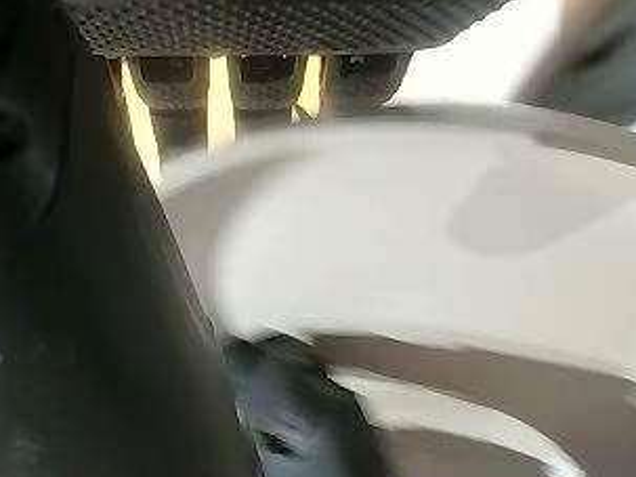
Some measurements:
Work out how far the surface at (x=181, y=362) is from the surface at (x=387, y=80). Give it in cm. 7.8
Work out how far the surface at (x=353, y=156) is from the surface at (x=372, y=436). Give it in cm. 9.0
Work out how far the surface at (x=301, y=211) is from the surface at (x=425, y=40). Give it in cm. 8.8
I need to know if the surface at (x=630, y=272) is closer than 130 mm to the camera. no
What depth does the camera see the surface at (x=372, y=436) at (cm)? 19.4
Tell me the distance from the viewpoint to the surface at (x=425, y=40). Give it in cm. 8.3
